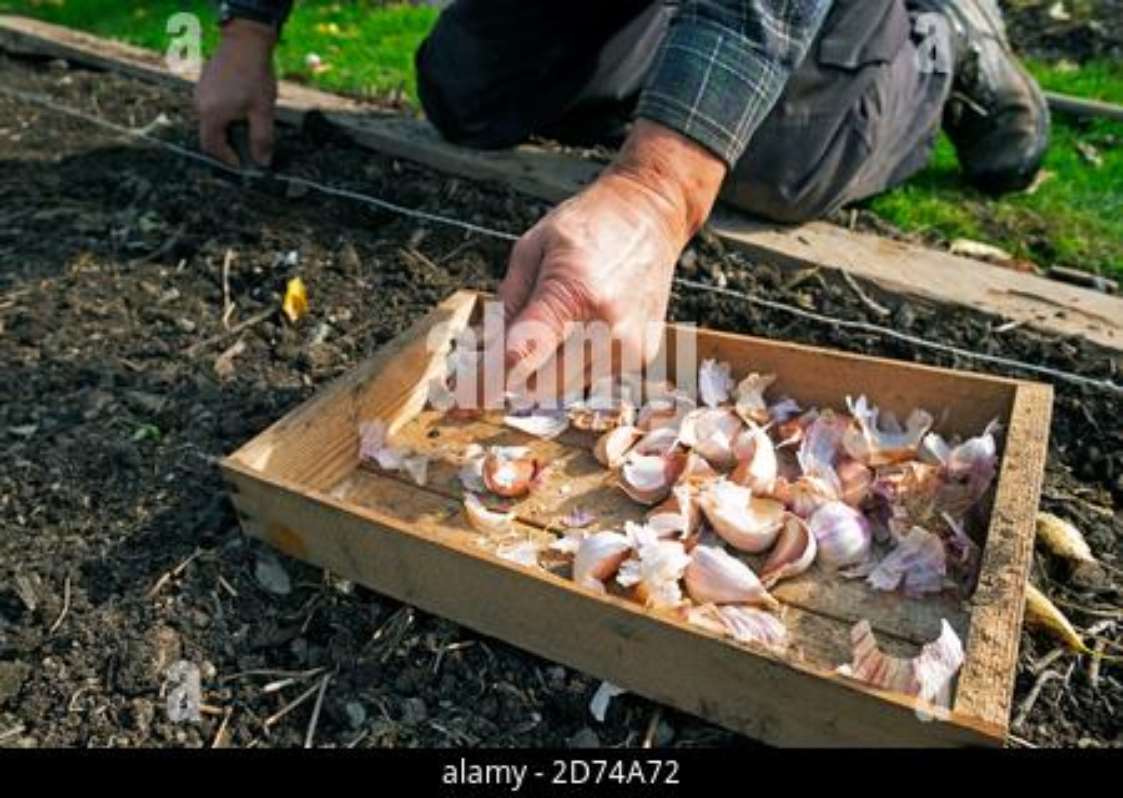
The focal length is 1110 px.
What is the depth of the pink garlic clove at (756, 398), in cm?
61.2
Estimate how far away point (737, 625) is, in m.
0.477
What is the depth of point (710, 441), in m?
0.587
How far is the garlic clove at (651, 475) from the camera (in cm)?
56.6
